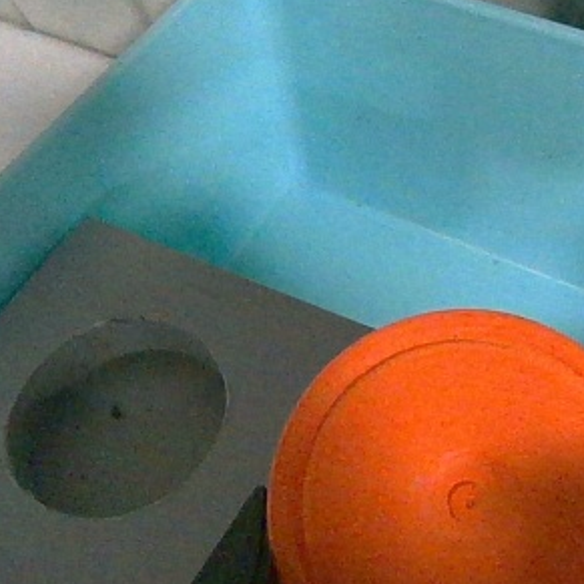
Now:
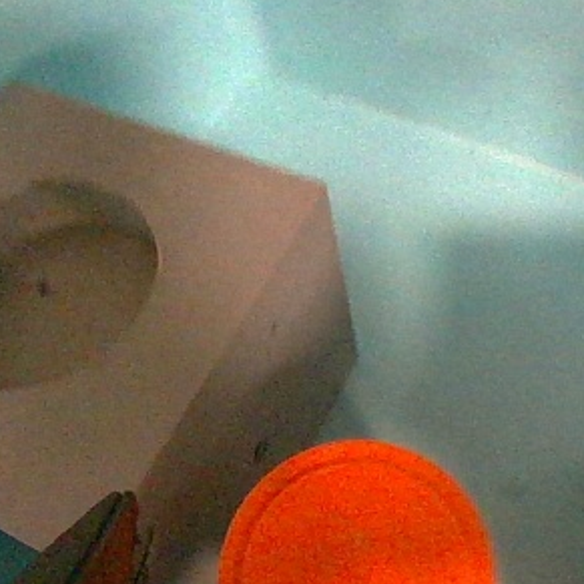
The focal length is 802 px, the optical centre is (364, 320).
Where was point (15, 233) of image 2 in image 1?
[90, 360]
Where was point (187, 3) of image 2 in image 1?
[238, 129]
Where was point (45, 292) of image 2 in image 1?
[118, 416]
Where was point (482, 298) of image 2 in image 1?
hidden
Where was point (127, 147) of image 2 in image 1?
[194, 285]
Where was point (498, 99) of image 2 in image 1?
[521, 219]
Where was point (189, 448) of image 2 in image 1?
hidden
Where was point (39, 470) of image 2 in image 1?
out of view
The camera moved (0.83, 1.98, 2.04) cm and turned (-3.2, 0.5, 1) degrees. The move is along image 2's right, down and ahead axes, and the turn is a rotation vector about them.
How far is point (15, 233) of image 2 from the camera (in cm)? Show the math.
In image 1: (90, 360)
Lens distortion: small
Corrected for the turn = (90, 360) rotated by (3.2, -0.5, -1) degrees = (83, 320)
Shift in y = 320 - 233 = 87 px
Pixels from centre = 320 - 320 = 0 px
Depth = (focal length * move down - pixels from centre * move ahead) / shift = (802 * 1.98 - 0 * 2.04) / 87 = (1587.96 - 0) / 87 = 1587.96 / 87 = 18.3 cm
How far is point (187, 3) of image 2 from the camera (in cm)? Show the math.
In image 1: (238, 129)
Lens distortion: small
Corrected for the turn = (238, 129) rotated by (3.2, -0.5, -1) degrees = (225, 83)
Shift in y = 83 - 3 = 80 px
Pixels from centre = 83 - 320 = -237 px
Depth = (focal length * move down - pixels from centre * move ahead) / shift = (802 * 1.98 - (-237) * 2.04) / 80 = (1587.96 - (-483.48)) / 80 = 2071.44 / 80 = 25.9 cm
